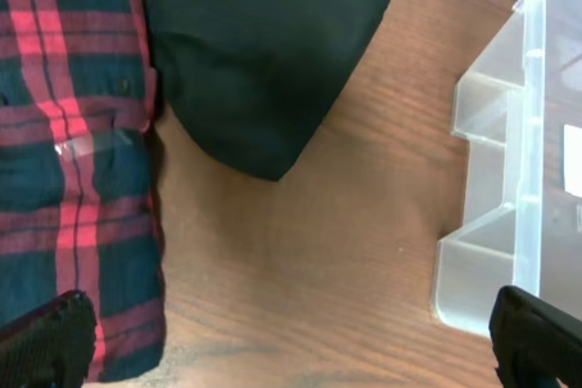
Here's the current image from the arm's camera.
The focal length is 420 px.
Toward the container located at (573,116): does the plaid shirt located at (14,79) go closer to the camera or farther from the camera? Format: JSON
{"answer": "farther"}

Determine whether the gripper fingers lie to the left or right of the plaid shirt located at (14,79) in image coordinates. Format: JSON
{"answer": "right"}

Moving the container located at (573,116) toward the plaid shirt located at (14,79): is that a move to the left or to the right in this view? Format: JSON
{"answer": "left"}

